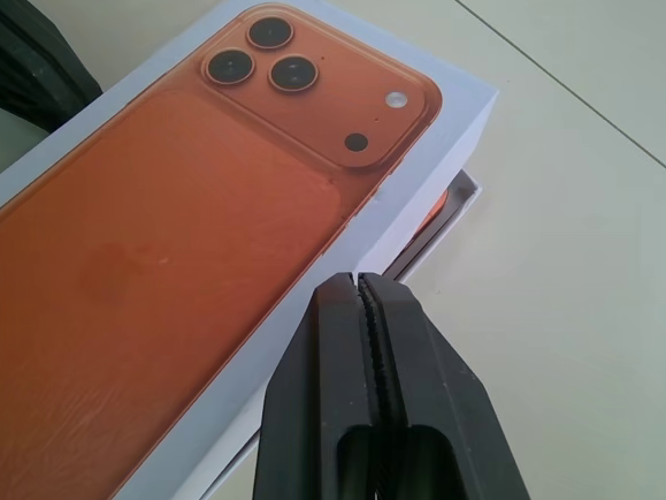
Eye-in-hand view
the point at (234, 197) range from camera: 116mm
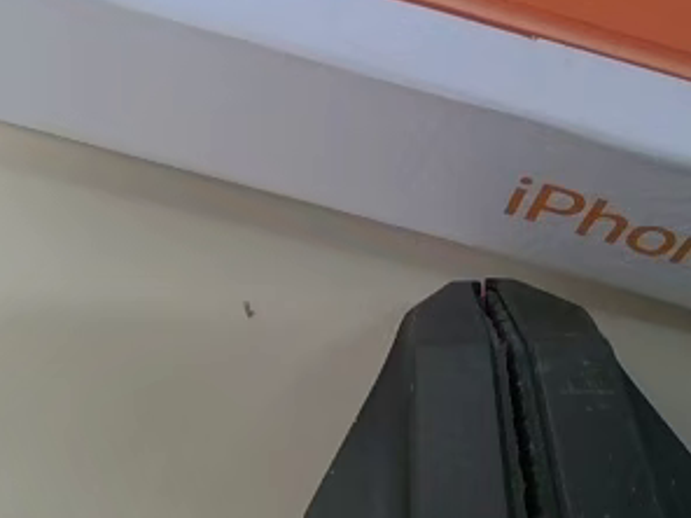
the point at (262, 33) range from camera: 82mm
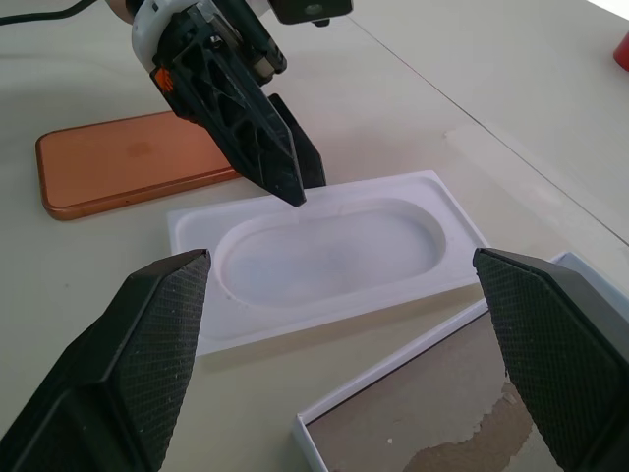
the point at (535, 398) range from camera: 75mm
